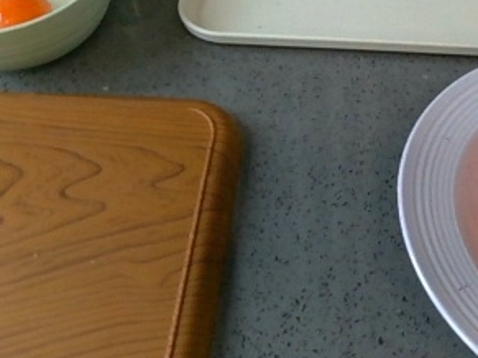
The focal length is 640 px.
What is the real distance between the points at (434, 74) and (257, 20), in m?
0.130
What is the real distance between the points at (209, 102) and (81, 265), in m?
0.127
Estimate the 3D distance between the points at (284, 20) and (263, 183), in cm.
15.0
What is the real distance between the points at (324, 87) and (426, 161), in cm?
10.4
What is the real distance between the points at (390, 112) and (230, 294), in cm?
15.4
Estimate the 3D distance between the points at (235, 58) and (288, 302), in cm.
17.5
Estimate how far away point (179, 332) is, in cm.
29.3
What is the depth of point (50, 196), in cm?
34.4
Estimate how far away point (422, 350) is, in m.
0.306
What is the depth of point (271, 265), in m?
0.331
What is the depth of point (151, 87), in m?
0.411
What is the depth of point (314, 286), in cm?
32.4
